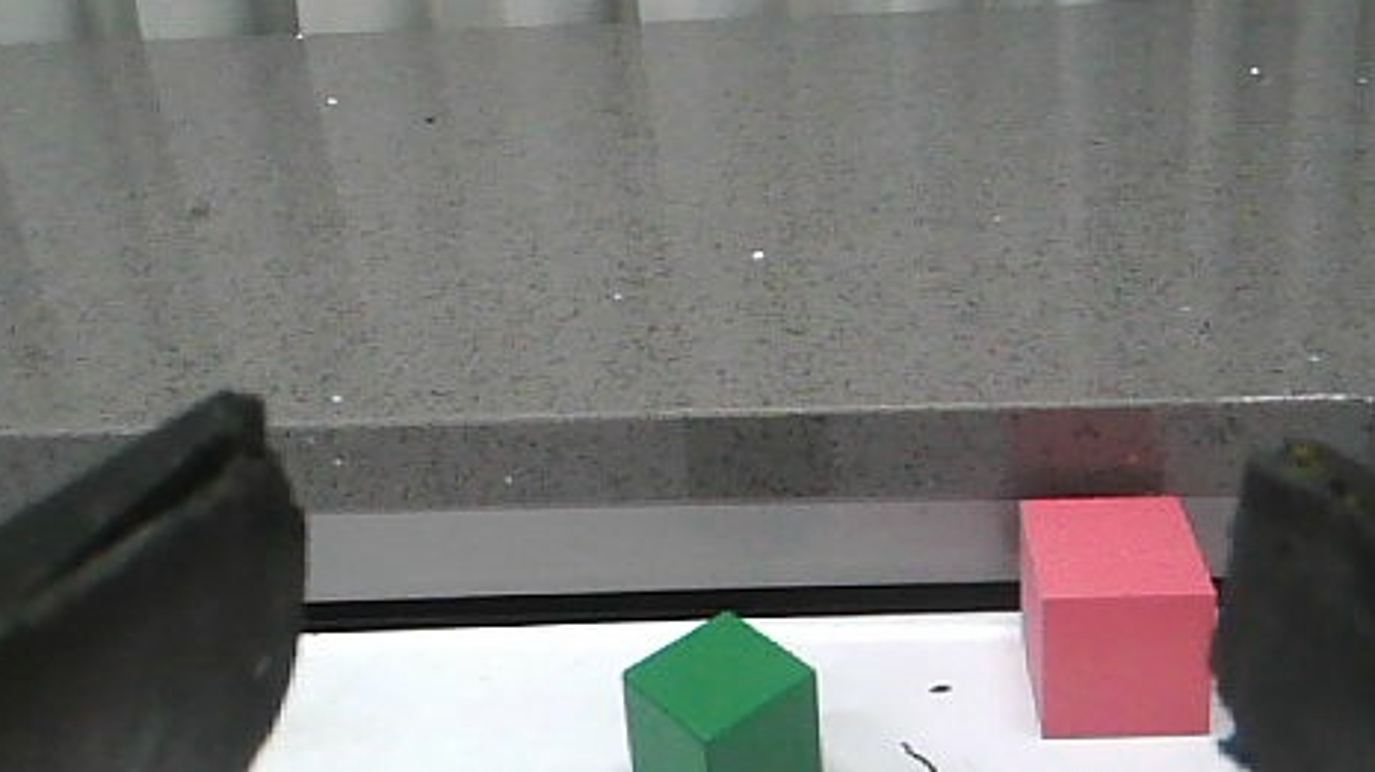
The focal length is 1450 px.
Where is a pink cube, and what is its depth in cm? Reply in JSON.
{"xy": [1119, 593], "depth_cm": 50.1}
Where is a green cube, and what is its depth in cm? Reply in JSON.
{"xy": [722, 705], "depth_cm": 47.4}
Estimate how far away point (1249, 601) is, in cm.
10.2
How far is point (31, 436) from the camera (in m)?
0.57
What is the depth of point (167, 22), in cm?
118.8
